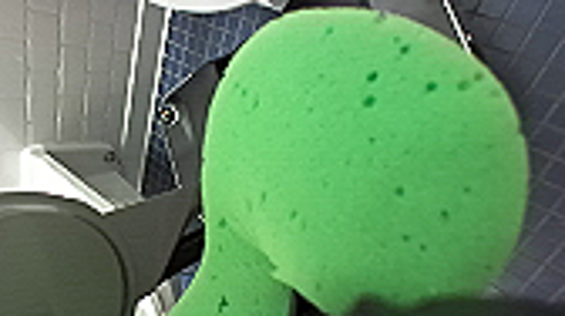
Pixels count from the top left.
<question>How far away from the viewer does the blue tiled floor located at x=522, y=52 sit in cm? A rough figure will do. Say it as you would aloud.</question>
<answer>Fifty-eight centimetres</answer>
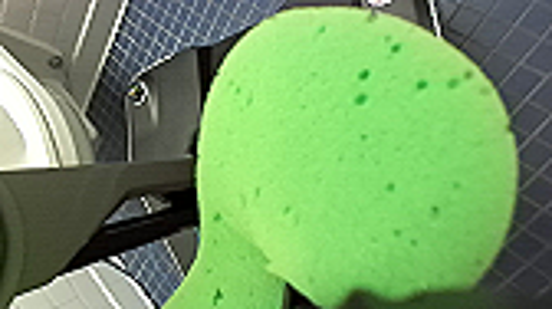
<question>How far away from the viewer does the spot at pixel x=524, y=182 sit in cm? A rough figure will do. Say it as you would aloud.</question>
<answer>Fifty-eight centimetres</answer>
